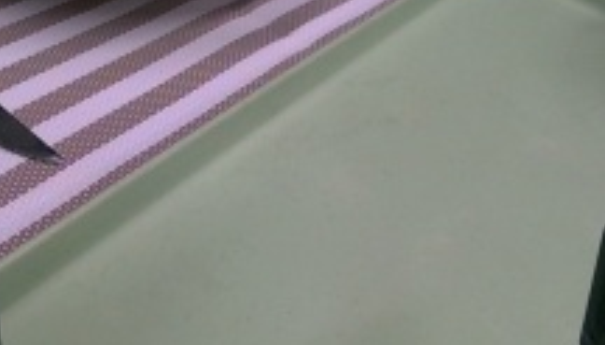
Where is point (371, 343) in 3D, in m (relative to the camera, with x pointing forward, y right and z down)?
(0.172, 0.019, 0.048)

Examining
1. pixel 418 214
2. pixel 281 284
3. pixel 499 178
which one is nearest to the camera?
pixel 281 284

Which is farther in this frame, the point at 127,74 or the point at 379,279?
the point at 127,74

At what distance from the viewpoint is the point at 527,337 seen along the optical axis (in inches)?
7.31

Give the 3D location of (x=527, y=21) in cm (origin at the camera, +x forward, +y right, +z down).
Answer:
(32.7, 11.3, -7.6)

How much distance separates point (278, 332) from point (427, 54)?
16.3cm

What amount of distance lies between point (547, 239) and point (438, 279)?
1.90 inches

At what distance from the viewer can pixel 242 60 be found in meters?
0.26

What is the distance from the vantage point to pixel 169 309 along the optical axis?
0.539 feet

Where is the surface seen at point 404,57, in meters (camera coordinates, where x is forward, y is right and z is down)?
(0.278, 0.044, -0.050)

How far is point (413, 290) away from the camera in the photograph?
7.43 inches

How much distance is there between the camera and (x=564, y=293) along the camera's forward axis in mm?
202

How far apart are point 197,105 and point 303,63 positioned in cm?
4.4

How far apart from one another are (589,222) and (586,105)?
0.250 feet

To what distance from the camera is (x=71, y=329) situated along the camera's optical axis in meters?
0.15

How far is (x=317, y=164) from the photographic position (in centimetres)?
21.8

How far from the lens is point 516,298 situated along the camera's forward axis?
19.6 cm

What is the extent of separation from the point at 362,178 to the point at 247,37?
3.58 inches

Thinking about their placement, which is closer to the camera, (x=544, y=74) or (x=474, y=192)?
(x=474, y=192)

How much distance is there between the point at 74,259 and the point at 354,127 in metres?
0.12

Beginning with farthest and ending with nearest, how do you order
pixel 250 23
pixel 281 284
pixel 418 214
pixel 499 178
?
pixel 250 23
pixel 499 178
pixel 418 214
pixel 281 284

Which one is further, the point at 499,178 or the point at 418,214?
the point at 499,178

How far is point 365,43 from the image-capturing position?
0.27 m
